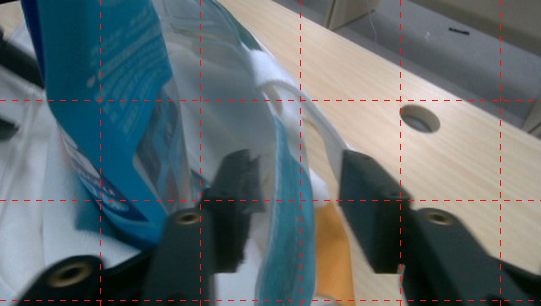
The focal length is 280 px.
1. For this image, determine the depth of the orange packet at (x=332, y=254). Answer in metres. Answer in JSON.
{"value_m": 0.217}
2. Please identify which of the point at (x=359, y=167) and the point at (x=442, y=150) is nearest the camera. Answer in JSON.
{"value": "point at (x=359, y=167)"}
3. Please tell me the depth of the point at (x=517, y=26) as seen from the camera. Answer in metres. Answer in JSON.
{"value_m": 1.193}
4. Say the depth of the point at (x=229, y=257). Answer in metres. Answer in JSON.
{"value_m": 0.076}
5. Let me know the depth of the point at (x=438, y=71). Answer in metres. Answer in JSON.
{"value_m": 1.662}
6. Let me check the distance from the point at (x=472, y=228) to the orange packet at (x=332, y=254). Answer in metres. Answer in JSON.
{"value_m": 0.140}
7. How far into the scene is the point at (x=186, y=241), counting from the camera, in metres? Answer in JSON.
{"value_m": 0.060}
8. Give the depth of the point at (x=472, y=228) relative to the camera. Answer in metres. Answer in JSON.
{"value_m": 0.251}
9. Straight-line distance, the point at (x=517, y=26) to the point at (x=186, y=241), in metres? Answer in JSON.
{"value_m": 1.669}
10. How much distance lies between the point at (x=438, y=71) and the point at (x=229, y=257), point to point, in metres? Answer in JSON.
{"value_m": 1.958}
